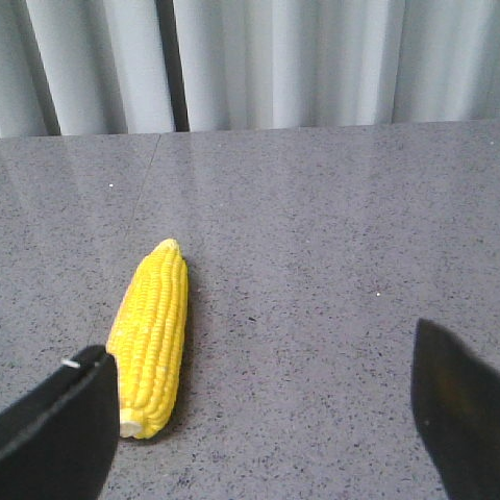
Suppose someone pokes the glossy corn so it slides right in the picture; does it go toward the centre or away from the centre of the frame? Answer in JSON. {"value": "toward the centre"}
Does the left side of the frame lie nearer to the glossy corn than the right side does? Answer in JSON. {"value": "yes"}
